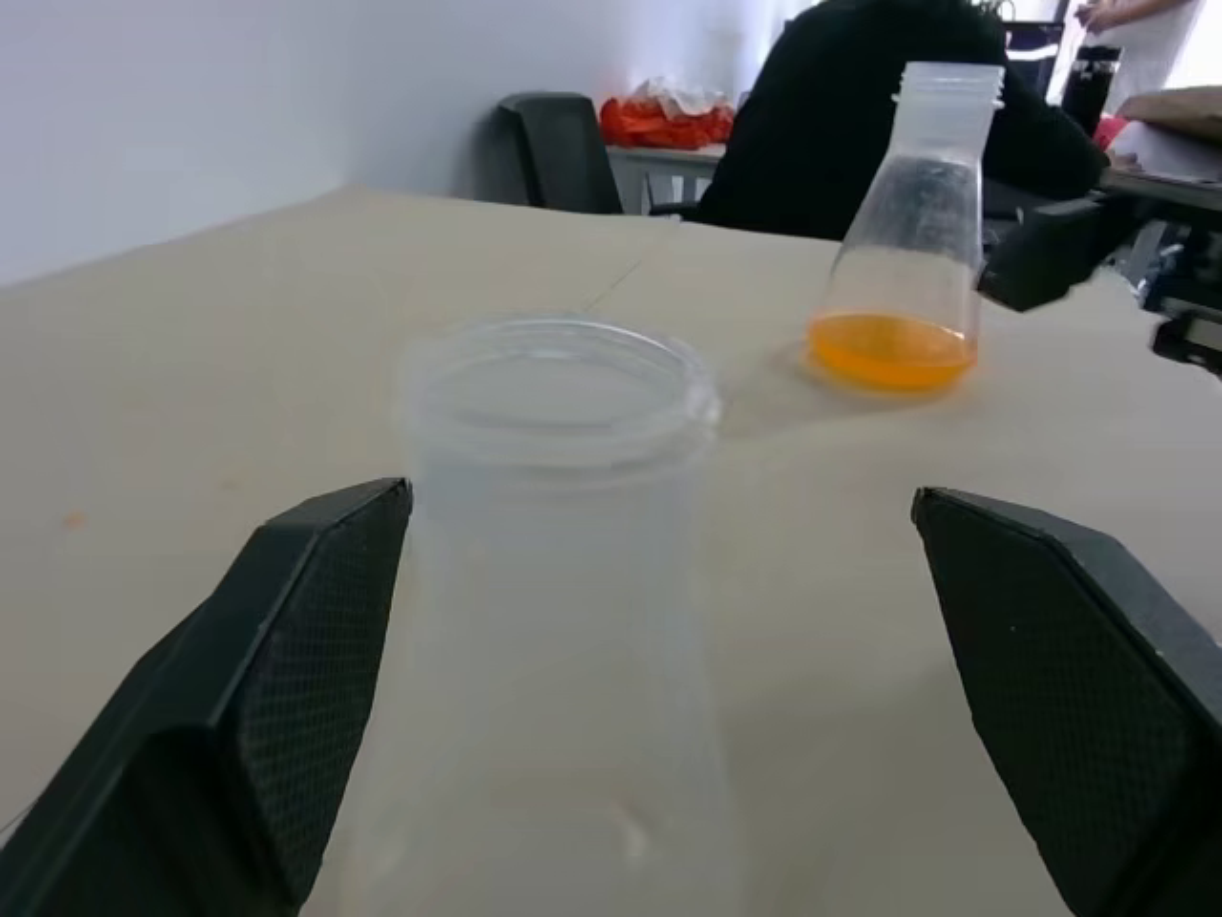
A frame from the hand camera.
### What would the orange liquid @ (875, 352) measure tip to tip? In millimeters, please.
87 mm.

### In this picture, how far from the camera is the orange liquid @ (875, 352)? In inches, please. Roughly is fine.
16 in.

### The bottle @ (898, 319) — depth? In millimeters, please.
394 mm.

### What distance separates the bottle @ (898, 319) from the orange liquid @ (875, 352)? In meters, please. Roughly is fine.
0.02 m.

